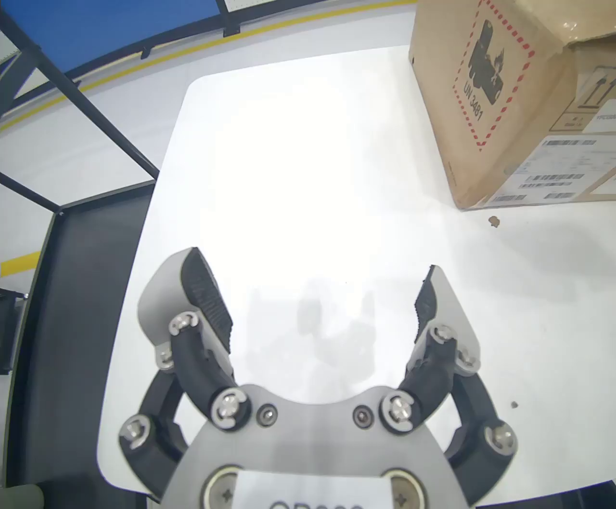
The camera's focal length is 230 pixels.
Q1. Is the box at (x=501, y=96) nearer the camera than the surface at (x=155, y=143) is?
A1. Yep

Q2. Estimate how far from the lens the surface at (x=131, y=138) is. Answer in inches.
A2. 50.9 in

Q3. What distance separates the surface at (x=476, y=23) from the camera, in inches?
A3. 6.8 in

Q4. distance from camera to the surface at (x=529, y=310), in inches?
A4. 7.8 in

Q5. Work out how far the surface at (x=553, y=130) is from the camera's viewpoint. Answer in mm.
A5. 145 mm

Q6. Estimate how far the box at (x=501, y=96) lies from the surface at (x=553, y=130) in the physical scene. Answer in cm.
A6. 4.5 cm

